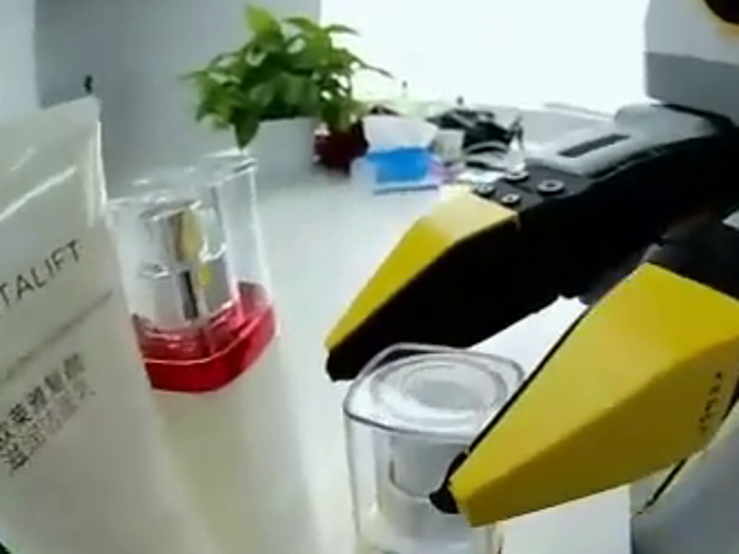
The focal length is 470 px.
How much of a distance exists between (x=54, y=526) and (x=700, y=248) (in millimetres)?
121

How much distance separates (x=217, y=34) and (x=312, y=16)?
53.9 centimetres

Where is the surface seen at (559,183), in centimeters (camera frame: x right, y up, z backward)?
(4.1, 2.2, -9.8)

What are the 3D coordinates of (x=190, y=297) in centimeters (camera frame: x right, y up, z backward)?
(-4.1, -0.3, -10.3)

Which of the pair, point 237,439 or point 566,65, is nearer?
point 237,439

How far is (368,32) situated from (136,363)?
233.5 cm

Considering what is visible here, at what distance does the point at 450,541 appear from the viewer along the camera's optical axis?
77mm

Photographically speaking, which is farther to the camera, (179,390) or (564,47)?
(564,47)

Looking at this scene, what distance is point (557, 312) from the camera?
381 millimetres

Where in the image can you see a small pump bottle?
(421, 506)

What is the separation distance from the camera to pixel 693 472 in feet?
0.549

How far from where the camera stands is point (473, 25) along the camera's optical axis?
1.956 metres

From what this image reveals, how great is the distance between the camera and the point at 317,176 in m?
0.952

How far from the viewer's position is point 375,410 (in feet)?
0.246

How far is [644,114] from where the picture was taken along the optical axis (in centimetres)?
12.2

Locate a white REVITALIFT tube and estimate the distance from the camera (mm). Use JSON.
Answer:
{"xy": [21, 361], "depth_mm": 59}

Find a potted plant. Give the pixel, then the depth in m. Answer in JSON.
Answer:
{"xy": [283, 70], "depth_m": 0.853}

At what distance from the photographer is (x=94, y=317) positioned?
76 mm

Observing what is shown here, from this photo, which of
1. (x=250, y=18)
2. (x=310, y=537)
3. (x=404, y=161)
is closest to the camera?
(x=310, y=537)

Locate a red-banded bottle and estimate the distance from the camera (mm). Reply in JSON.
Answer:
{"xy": [199, 317], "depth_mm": 105}

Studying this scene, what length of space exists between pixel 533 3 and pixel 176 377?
2.315 m
